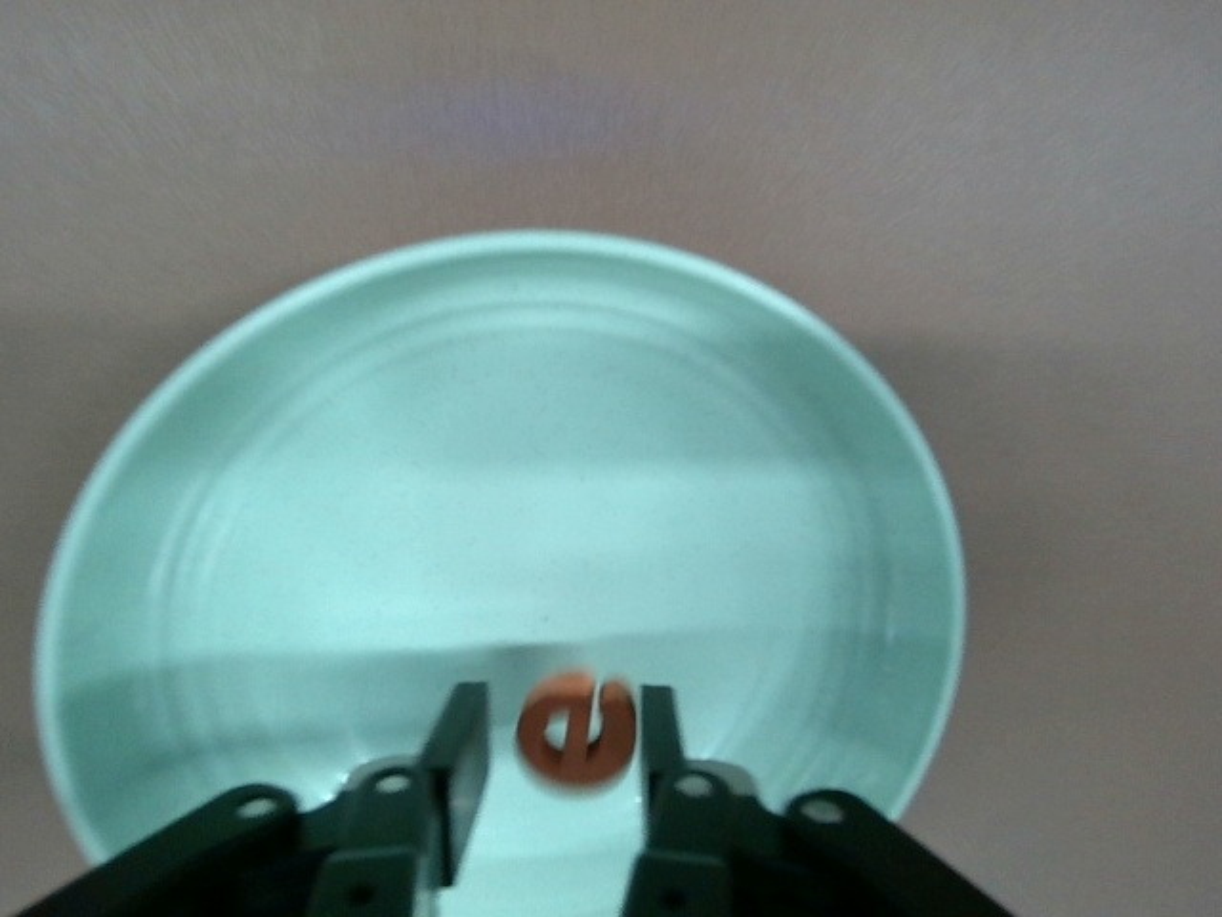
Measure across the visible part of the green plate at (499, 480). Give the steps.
Physical size ≈ 18.7 cm
Opposite edges: (50, 574), (963, 574)
Size in pixels = 963 - 50 = 913 px
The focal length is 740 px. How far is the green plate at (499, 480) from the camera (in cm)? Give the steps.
Depth = focal length · physical size / size in pixels = 740 · 18.7 / 913 = 15.2 cm
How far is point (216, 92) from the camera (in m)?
0.14
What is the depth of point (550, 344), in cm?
15.4
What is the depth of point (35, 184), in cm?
14.1
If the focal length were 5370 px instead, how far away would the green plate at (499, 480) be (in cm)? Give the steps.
Depth = focal length · physical size / size in pixels = 5370 · 18.7 / 913 = 110.0 cm
